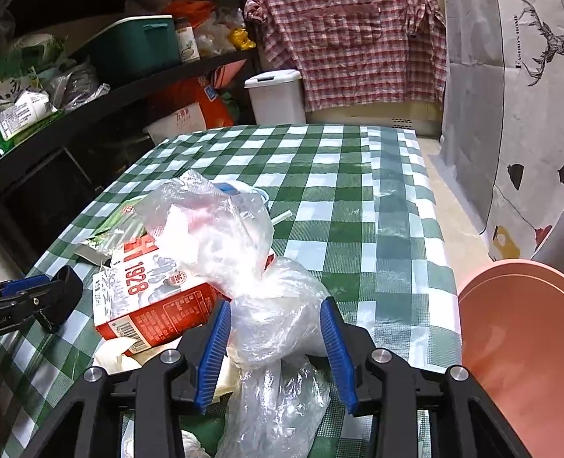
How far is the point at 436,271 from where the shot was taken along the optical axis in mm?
172

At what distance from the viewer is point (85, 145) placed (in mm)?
483

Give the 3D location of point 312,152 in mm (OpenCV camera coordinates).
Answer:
(41, -104, 356)

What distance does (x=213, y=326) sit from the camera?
0.092m

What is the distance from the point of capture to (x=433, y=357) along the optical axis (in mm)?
124

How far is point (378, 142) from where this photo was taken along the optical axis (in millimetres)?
358

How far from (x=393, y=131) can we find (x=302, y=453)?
436 mm

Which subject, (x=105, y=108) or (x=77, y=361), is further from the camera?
(x=105, y=108)

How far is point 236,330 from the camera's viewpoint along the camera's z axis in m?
0.114

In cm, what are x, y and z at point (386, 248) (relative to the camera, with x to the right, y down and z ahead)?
(8.2, 1.4, 19.9)

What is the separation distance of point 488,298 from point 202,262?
0.279 metres

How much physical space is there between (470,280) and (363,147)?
226 mm

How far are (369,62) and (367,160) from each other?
904 millimetres

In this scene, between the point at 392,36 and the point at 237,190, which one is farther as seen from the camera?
the point at 392,36

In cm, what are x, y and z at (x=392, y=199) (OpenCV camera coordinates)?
(10.8, -2.9, 24.7)

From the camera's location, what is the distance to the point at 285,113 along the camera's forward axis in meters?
0.975

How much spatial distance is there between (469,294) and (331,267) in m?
0.145

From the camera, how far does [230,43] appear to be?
0.951m

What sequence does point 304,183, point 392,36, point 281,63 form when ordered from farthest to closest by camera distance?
1. point 281,63
2. point 392,36
3. point 304,183

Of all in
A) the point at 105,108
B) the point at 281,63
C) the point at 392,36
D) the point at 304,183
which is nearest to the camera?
the point at 304,183

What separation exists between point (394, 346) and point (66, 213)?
0.617 m

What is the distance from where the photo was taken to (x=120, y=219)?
11.04 inches

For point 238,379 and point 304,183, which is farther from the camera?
point 304,183
